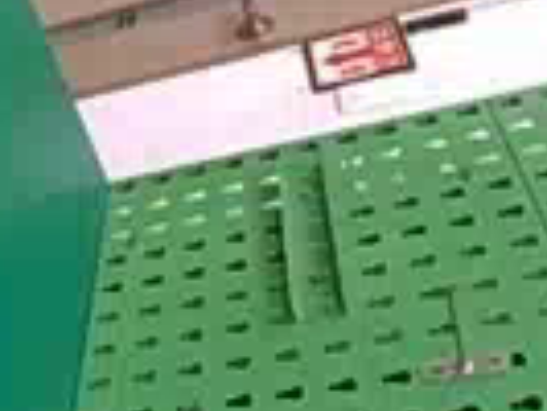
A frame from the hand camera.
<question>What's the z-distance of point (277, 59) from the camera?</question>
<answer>162 cm</answer>
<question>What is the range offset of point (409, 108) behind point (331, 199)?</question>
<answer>32 cm</answer>
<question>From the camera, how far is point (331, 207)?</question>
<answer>107 cm</answer>
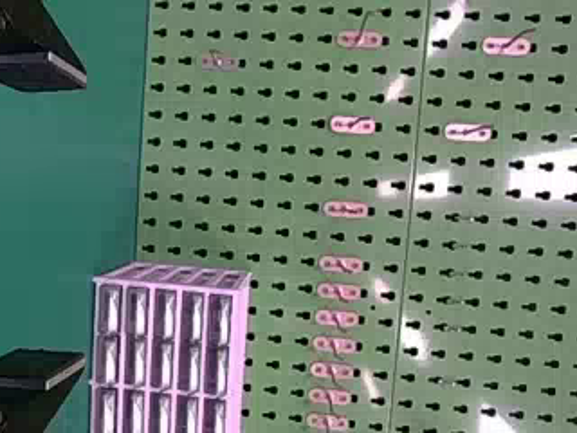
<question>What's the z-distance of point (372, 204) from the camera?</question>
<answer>71 cm</answer>
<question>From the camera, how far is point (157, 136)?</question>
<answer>71 cm</answer>
